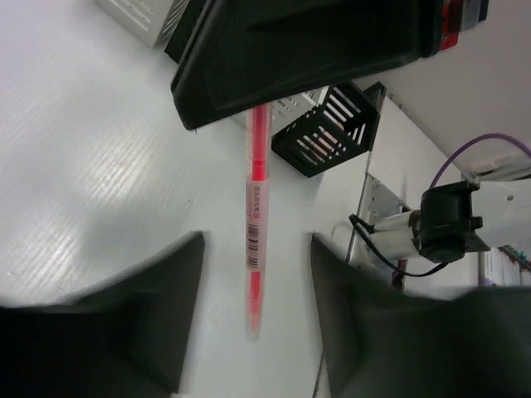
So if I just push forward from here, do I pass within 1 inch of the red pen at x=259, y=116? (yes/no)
No
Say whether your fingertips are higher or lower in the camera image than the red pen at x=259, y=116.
Lower
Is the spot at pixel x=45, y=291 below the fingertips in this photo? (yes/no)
Yes
